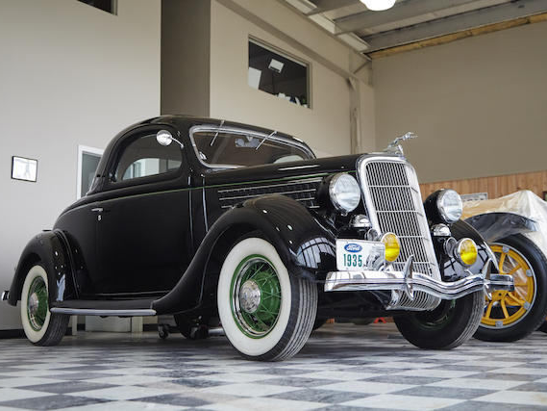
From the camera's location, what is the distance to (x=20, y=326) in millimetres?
6280

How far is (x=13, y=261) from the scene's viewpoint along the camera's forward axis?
6.28 metres

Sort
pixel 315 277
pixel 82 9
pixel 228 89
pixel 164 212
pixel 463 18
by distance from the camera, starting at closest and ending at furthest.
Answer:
pixel 315 277 < pixel 164 212 < pixel 82 9 < pixel 228 89 < pixel 463 18

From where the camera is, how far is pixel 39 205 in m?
6.56

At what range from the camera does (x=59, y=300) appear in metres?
4.53

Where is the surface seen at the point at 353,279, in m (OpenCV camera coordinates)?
(0.36, 0.34, 3.00)

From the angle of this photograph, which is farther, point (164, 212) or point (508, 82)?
point (508, 82)

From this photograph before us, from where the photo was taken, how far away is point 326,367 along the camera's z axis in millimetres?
3012

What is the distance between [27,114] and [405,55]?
27.6 ft

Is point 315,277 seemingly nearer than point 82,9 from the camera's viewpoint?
Yes

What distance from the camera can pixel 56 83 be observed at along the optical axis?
22.5 feet

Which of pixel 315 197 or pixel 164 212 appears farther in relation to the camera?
pixel 164 212

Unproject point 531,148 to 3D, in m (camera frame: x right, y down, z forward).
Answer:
(4.39, -0.97, 11.28)

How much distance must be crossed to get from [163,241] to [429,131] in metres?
9.20

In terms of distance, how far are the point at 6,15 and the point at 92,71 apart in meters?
1.10

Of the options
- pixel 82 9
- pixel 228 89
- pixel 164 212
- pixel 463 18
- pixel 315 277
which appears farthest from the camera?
pixel 463 18

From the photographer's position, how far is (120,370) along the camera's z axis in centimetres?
297

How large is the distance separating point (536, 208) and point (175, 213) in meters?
2.83

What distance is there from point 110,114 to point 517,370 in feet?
18.5

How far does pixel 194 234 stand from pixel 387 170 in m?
1.24

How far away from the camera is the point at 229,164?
14.4 feet

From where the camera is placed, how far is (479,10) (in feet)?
37.4

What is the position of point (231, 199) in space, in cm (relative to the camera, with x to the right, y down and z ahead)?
(-25, -3, 392)
